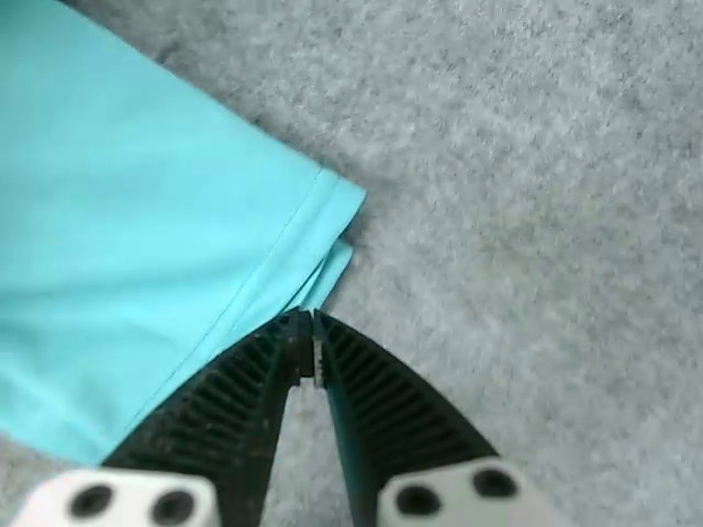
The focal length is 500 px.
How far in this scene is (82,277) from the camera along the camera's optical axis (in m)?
0.202

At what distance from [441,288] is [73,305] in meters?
0.154

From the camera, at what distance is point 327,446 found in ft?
0.785

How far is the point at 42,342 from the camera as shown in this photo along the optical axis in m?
0.210

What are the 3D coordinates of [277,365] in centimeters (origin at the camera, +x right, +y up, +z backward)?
(-1.5, -2.3, -10.7)

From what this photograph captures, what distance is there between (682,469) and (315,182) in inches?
9.70

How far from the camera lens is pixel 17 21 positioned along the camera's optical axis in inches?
6.87

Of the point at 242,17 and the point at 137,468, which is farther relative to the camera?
the point at 242,17

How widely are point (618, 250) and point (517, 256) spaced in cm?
4.6

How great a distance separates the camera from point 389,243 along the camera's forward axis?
0.689 ft

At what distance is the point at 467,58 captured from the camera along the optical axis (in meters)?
0.188

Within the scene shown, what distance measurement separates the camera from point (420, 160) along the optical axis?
20.0cm

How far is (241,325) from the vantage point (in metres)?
0.209

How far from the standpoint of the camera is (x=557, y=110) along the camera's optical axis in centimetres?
19.7

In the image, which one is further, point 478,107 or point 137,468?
point 478,107

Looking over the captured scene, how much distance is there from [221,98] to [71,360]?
12.7 cm

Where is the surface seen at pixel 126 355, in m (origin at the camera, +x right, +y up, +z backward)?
(-0.093, -0.042, -0.214)

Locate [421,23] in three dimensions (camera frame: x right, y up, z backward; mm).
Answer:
(28, 85, -183)

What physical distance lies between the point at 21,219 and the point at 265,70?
111mm

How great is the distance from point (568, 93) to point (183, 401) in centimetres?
17.9

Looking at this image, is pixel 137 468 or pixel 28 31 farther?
pixel 28 31
